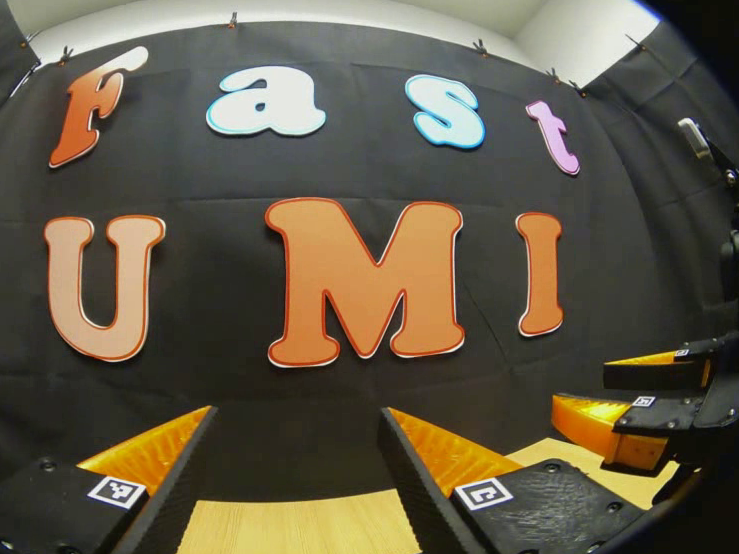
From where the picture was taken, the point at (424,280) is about 57.1 cm away.
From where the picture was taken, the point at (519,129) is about 69.4 cm away.
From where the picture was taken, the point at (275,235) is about 51.0 cm away.
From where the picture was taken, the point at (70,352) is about 36.0 cm away.
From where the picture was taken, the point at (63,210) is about 37.6 cm away.
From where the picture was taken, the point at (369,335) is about 53.7 cm away.
